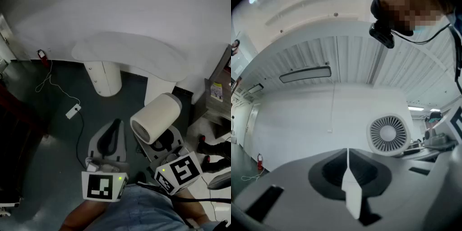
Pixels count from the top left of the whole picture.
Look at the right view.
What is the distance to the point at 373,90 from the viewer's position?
5.357 feet

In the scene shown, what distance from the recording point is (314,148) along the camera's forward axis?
1.129 metres

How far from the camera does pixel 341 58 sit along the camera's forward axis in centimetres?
111.8

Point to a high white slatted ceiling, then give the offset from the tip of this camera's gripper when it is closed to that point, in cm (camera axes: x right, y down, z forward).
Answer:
[353,58], offset (12.7, -118.5, 99.7)

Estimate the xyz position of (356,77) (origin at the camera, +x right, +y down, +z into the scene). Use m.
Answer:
(0.238, -0.957, 1.559)

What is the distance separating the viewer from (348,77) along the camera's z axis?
5.115 feet

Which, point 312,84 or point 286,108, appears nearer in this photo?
point 286,108

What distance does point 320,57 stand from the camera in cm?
105.2

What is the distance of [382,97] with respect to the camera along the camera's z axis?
1.561 meters

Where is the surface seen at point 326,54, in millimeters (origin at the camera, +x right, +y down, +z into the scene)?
(-384, -1161, 1022)

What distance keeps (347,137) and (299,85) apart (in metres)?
1.956

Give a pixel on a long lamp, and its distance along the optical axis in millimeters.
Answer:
[304,75], 1066 millimeters

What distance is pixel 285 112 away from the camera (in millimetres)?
1423

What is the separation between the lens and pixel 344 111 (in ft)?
4.613

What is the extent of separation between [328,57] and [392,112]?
1.824m

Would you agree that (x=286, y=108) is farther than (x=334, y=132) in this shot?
Yes

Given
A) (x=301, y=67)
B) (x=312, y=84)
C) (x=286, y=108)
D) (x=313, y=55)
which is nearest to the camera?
(x=313, y=55)

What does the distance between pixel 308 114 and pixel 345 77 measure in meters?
1.231

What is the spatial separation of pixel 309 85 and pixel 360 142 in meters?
1.934
